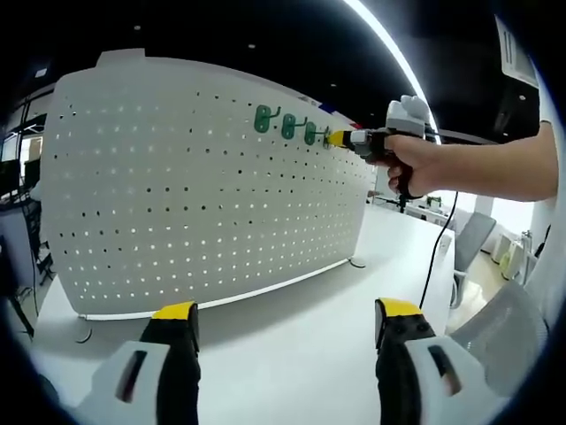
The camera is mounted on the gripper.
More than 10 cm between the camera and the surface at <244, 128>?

Yes.

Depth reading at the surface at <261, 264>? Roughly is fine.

About 34 cm.

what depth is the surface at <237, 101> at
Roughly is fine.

Somewhere near 22 cm.

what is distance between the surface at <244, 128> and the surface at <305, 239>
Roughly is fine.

It comes to 25 cm.

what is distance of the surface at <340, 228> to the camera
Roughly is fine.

47 cm.

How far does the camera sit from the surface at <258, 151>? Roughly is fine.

Approximately 27 cm.

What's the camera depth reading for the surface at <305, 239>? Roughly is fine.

Its depth is about 39 cm.

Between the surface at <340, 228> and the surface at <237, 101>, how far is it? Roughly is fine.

Best guess: 38 cm.

